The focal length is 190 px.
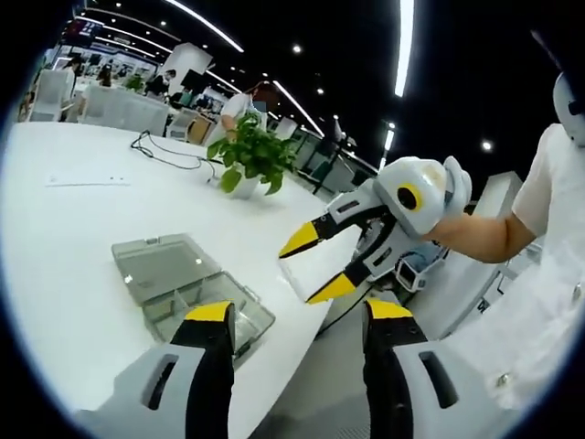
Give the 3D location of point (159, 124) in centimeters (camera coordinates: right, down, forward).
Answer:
(-83.7, -57.2, 85.1)

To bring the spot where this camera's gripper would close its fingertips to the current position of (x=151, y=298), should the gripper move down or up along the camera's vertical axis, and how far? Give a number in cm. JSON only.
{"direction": "down", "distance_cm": 4.0}

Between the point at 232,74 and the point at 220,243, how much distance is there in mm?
6413

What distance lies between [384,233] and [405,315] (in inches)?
4.87

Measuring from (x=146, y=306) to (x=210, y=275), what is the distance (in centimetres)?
12.4

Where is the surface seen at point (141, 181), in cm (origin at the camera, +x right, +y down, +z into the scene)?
(-44.8, -10.7, 41.4)

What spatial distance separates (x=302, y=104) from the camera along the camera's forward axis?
501.5 centimetres

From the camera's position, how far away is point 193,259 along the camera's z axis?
298 mm

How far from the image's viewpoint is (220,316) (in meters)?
0.082

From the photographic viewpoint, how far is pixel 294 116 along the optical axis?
566.1 centimetres

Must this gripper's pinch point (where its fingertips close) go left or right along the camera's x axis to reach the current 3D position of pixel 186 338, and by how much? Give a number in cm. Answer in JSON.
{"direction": "left", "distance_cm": 5.0}

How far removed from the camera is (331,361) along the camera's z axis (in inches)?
10.03

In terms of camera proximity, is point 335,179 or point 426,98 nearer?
point 426,98

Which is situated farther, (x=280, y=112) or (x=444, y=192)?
(x=280, y=112)

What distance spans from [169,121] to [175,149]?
2049 millimetres

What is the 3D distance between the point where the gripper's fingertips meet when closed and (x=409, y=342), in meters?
0.072

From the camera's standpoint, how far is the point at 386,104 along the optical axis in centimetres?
308.5

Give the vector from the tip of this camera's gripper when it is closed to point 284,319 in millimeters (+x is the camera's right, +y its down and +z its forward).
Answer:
(-26, 134, 216)

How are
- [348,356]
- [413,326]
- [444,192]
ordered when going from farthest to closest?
[348,356]
[444,192]
[413,326]

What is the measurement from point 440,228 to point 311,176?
2024 millimetres

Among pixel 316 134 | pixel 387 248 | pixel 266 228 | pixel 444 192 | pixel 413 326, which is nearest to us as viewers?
pixel 413 326

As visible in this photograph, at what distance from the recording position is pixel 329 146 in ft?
7.125

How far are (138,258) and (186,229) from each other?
181mm

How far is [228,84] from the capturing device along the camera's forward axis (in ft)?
16.605

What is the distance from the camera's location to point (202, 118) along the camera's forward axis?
3.924 meters

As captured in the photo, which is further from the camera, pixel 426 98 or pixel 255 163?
pixel 426 98

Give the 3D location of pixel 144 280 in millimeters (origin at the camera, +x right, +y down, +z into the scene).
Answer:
(-211, 86, 196)
